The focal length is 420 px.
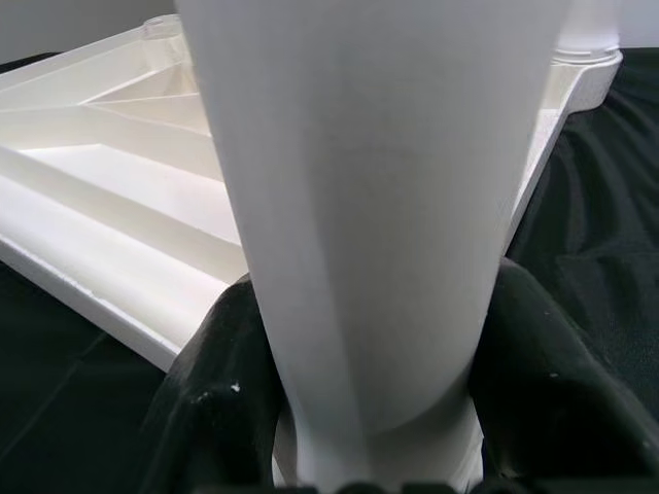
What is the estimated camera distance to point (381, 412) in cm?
6.1

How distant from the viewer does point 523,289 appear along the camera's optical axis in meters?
0.06

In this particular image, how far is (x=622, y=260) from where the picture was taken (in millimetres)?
195

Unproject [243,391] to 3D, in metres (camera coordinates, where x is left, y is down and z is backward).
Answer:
(0.011, 0.020, -0.054)

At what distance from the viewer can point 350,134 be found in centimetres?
5.3

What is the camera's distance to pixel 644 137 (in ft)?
0.96

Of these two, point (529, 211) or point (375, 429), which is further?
point (529, 211)

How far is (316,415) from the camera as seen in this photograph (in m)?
0.07

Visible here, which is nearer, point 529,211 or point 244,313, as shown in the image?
point 244,313

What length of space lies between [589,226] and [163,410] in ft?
0.75

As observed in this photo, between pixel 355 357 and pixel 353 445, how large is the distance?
0.02 m

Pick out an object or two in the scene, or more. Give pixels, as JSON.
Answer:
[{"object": "leg", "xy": [371, 206]}]

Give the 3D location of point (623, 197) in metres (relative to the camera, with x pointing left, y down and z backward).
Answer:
(-0.167, -0.025, -0.236)

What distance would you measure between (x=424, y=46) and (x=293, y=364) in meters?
0.04

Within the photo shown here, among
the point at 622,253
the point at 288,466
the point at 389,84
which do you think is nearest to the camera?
the point at 389,84

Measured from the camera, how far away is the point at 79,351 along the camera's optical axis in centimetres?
16.0

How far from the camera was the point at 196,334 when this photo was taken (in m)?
0.07

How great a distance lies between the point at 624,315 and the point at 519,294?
0.14 metres
